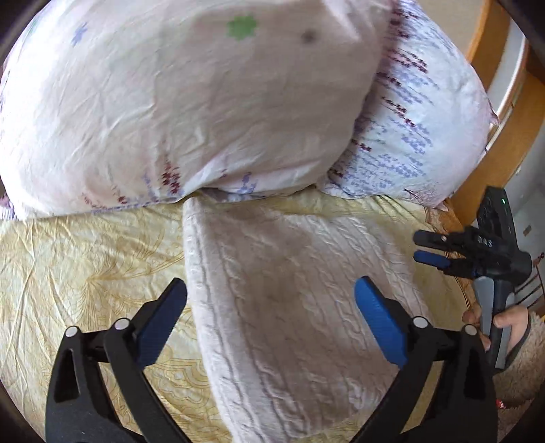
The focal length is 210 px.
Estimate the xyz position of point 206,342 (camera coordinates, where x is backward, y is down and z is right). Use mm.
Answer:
(-123, 82, -45)

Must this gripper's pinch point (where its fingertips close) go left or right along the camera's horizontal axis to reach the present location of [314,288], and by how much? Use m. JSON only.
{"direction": "right", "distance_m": 0.038}

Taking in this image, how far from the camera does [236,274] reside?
0.167m

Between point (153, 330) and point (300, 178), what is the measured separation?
0.233m

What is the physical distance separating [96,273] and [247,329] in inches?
6.72

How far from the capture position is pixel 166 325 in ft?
0.265

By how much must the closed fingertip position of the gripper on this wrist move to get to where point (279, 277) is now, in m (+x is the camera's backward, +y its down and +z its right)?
(-0.045, 0.012, 0.007)

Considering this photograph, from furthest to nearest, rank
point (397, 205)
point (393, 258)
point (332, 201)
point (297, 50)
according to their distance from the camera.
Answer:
point (397, 205) → point (332, 201) → point (393, 258) → point (297, 50)

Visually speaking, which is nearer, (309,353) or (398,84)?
(309,353)

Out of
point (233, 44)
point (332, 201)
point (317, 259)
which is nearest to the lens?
point (233, 44)

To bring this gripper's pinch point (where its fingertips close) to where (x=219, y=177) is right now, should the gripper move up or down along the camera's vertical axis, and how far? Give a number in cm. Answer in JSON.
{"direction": "up", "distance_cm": 8.3}

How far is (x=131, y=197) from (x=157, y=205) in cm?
4.4

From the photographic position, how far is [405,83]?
0.210 m

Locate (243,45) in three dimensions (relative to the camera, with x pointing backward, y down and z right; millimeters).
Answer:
(-112, -131, -20)

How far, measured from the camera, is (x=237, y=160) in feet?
0.651

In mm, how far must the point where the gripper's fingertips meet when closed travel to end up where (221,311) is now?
47

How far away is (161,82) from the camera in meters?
0.110

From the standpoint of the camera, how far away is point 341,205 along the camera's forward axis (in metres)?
0.335

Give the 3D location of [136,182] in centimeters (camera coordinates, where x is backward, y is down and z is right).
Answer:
(-17.4, -4.1, -13.4)

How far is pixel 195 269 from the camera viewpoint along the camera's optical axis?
163 millimetres

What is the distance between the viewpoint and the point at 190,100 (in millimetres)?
130

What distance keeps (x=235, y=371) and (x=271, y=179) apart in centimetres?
20.4

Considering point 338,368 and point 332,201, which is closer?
point 338,368

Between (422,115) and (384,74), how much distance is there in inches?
3.48

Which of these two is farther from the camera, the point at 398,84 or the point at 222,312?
the point at 398,84

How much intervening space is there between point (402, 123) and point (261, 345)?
13.43 inches

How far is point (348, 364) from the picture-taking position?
131 mm
